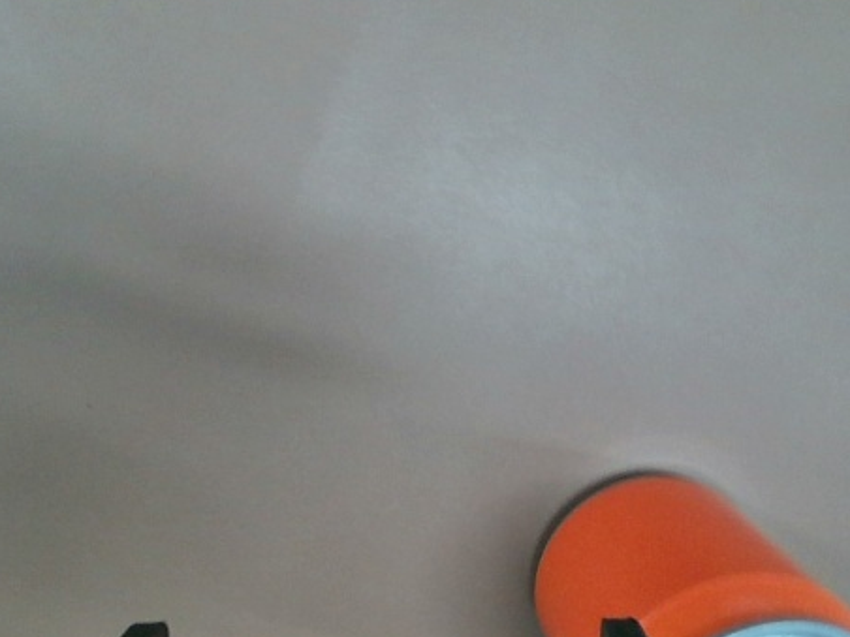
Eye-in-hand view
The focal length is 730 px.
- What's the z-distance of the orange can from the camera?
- 18.2 in, roughly.
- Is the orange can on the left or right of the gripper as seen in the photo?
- My answer: right.
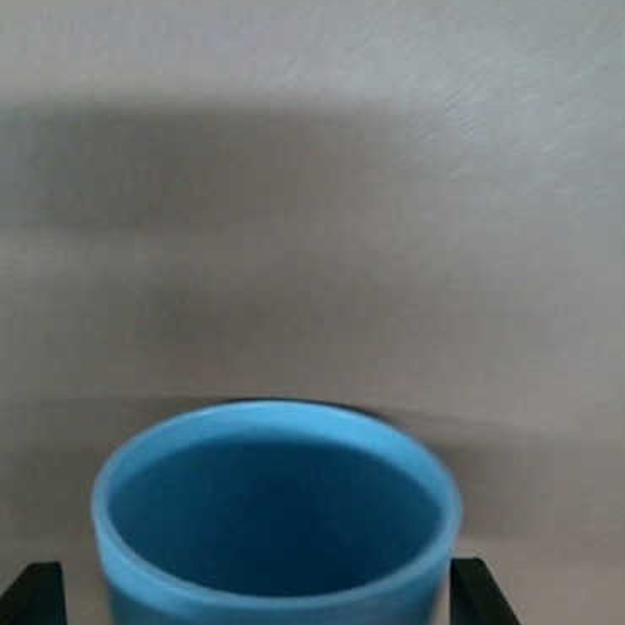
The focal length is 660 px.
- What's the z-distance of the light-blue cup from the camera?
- 7.1 in, roughly.
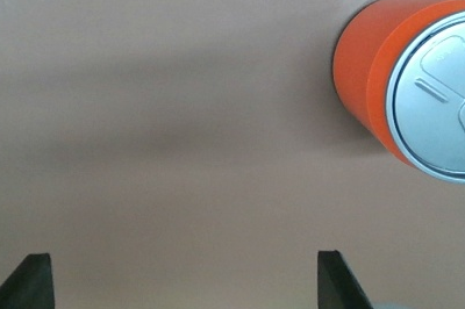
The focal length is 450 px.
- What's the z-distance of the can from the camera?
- 15.8 in, roughly.
